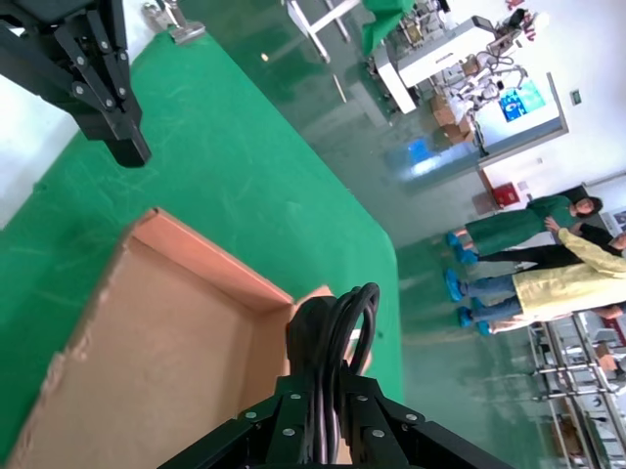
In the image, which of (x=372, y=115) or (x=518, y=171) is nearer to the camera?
(x=372, y=115)

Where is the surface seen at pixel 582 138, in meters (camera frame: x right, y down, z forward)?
(3.935, -1.443, 5.574)

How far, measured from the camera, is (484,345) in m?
3.58

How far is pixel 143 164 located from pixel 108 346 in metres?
0.14

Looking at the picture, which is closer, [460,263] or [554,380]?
[460,263]

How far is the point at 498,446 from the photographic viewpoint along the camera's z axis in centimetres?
284.7

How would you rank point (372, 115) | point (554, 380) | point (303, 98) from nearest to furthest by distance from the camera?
point (303, 98)
point (372, 115)
point (554, 380)

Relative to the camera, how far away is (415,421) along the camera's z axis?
0.11 metres

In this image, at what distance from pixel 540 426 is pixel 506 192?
145.30 inches

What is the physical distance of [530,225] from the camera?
3.41 m

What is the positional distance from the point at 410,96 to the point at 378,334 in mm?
4161

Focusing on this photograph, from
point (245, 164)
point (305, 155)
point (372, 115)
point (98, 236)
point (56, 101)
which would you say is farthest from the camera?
point (372, 115)

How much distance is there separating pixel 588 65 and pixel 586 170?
1.55m

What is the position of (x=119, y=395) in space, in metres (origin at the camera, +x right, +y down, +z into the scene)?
(-0.148, 0.121, 0.289)

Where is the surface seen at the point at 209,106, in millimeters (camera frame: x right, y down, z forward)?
(-139, -172, 505)

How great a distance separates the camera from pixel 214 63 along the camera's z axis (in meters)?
0.55

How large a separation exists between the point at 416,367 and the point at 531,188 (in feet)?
16.70

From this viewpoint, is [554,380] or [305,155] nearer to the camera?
[305,155]

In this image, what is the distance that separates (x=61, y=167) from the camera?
1.036 feet

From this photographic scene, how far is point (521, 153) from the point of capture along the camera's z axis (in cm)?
591.8

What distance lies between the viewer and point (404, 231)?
323.0cm

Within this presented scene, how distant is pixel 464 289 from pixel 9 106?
357.1cm

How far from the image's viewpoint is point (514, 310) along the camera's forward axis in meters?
3.16
